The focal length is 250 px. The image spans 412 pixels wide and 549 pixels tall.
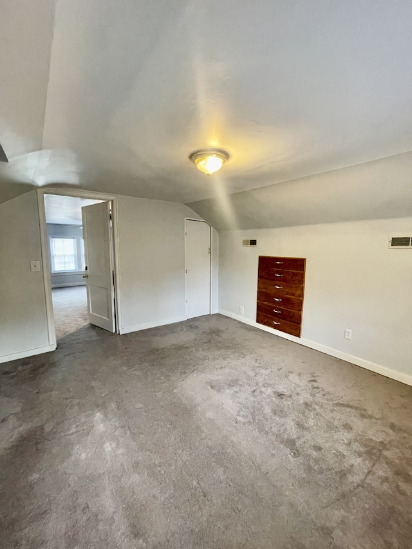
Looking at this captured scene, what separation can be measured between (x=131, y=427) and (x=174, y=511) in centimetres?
76

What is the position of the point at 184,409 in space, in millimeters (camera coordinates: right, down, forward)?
(-193, 1208, 2189)

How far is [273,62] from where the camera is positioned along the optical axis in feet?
3.28

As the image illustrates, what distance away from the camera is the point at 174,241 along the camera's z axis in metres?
4.38

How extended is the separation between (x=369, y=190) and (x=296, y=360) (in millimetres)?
2105

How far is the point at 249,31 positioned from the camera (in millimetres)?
852

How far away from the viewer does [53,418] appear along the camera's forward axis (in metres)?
2.07

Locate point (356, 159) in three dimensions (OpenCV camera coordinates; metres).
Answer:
(1.28, -0.97, 2.07)

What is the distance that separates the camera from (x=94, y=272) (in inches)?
165

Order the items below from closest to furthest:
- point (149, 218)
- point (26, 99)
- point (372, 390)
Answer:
point (26, 99)
point (372, 390)
point (149, 218)

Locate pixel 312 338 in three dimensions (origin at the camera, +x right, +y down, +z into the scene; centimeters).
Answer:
(152, 92, 349)

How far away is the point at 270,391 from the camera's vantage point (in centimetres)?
247

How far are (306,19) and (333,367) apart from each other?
3.13 metres

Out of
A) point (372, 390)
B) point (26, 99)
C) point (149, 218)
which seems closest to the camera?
point (26, 99)

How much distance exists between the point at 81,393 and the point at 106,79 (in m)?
2.58

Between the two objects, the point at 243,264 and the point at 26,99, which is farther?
the point at 243,264

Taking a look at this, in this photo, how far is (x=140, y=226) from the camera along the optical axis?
3975 millimetres

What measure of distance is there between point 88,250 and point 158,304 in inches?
60.0

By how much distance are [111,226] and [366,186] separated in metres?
3.34

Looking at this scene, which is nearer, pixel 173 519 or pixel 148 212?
pixel 173 519

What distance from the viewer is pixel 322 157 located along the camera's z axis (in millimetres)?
2023

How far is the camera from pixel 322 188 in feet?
8.84

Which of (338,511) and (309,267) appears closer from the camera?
(338,511)
